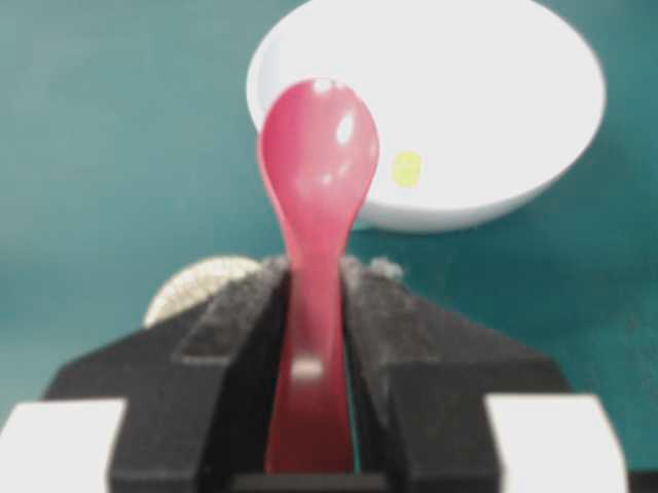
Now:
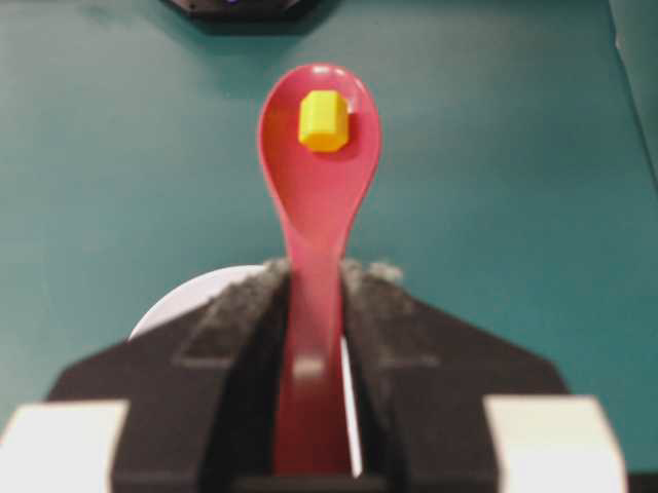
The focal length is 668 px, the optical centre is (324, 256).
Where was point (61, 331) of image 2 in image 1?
[183, 96]
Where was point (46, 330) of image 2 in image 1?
[167, 95]
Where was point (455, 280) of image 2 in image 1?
[638, 47]
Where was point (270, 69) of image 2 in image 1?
out of view
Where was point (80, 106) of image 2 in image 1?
out of view
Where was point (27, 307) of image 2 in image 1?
[144, 77]
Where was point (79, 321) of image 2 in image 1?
[204, 88]
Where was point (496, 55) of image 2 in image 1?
out of view
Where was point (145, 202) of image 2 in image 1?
out of view
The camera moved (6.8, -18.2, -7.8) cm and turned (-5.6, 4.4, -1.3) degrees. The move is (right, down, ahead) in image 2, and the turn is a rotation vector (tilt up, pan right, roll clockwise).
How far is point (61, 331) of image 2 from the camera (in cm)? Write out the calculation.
In image 1: (183, 96)
Lens distortion: small
With the camera's turn undone = (183, 96) rotated by (5.6, -4.4, 1.3) degrees = (128, 17)
Parallax in y = 17 - 331 = -314 px
Pixels from centre = 17 - 256 = -239 px
Depth = (focal length * move down - pixels from centre * move ahead) / parallax = (668 * (-18.2) - (-239) * (-7.8)) / (-314) = (-12157.6 - 1864.2) / (-314) = -14021.8 / (-314) = 44.7 cm
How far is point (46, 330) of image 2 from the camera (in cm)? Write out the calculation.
In image 1: (167, 95)
Lens distortion: small
With the camera's turn undone = (167, 95) rotated by (5.6, -4.4, 1.3) degrees = (111, 15)
Parallax in y = 15 - 330 = -315 px
Pixels from centre = 15 - 256 = -241 px
Depth = (focal length * move down - pixels from centre * move ahead) / parallax = (668 * (-18.2) - (-241) * (-7.8)) / (-315) = (-12157.6 - 1879.8) / (-315) = -14037.4 / (-315) = 44.6 cm
